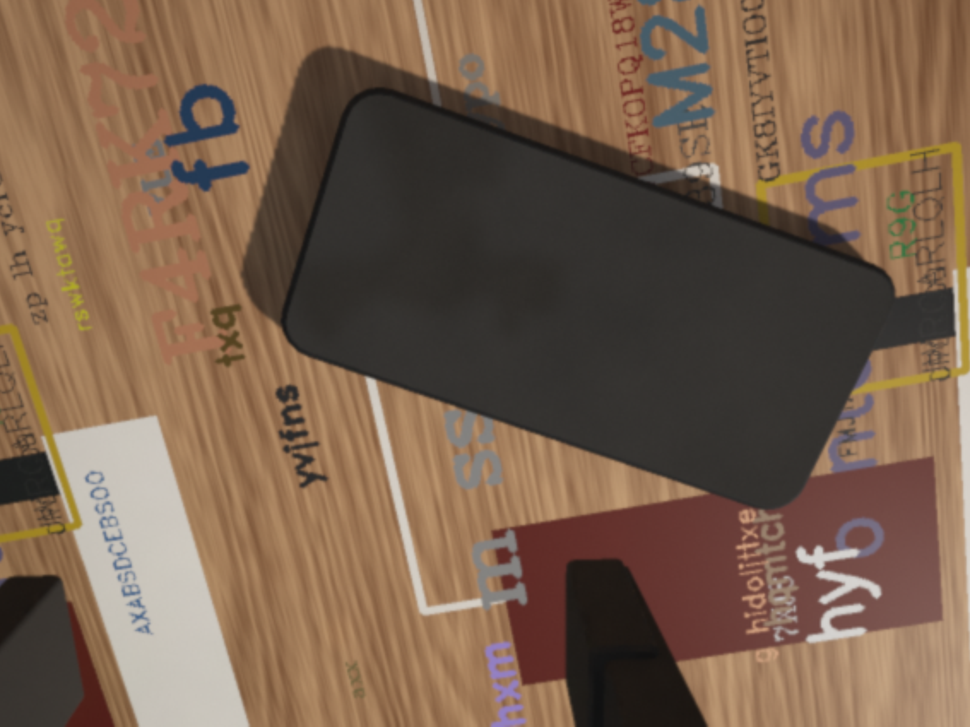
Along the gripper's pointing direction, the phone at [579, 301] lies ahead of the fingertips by 10.1 cm.
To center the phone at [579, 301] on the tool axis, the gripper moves 5.2 cm to the right and 2.4 cm up.
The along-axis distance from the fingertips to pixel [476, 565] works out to 10.8 cm.
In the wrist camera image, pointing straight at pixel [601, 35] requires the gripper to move up.
